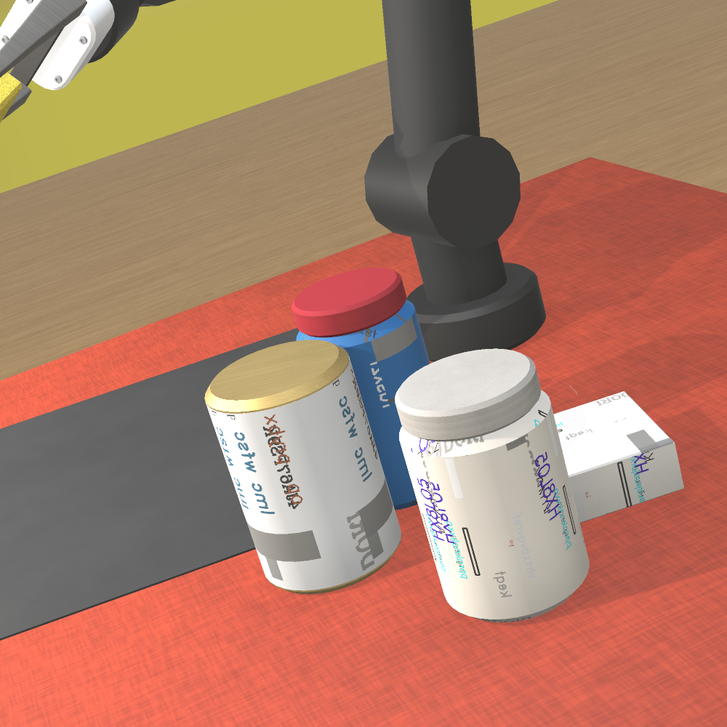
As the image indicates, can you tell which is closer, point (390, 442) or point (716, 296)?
point (390, 442)

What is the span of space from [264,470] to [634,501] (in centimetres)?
18.4

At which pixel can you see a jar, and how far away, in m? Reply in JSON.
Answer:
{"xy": [491, 485], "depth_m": 0.593}

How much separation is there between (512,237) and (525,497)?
0.551 metres

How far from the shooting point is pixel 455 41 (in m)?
0.860

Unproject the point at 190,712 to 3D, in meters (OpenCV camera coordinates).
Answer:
(-0.079, 0.158, 0.629)

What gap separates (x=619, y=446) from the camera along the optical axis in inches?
27.25

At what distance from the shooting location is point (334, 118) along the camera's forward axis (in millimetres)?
4774

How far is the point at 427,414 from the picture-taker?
590mm

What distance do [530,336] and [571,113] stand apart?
10.359ft

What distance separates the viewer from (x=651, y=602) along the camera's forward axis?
611mm

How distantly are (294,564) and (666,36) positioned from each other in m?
4.156

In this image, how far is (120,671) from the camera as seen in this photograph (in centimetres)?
67.7

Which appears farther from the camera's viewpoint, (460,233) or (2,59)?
(460,233)

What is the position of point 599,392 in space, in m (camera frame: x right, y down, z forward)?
(0.139, 0.017, 0.818)

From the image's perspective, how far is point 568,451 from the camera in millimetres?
701

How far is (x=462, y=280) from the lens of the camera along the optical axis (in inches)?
35.58

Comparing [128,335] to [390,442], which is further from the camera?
[128,335]
